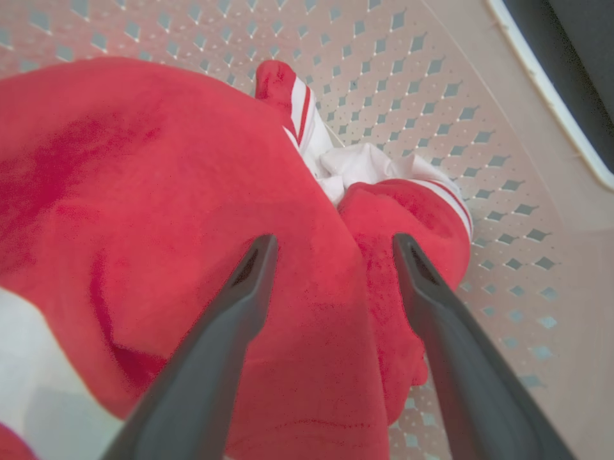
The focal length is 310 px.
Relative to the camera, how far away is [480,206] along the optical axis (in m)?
0.134

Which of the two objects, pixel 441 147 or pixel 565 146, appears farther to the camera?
pixel 441 147

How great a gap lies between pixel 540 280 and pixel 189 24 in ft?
0.602

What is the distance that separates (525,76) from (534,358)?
105mm

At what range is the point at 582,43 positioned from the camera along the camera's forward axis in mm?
216

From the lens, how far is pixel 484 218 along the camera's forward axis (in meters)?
0.134

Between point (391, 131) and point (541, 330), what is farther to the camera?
point (391, 131)

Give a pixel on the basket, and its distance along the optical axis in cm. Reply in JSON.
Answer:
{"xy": [511, 192], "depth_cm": 11.9}

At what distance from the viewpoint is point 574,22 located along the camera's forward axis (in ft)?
0.703

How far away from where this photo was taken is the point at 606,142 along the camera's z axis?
0.784ft

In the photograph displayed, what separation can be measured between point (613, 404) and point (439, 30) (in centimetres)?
14.1

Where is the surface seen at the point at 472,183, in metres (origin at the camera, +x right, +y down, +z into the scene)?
(0.075, -0.021, 0.133)

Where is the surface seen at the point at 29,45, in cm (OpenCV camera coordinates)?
(-9.5, -6.3, 11.1)

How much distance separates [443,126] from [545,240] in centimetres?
6.4

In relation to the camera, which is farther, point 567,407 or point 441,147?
point 441,147

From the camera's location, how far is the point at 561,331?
0.106 meters

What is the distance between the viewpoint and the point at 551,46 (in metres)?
0.247

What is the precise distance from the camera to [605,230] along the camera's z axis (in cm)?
9.4
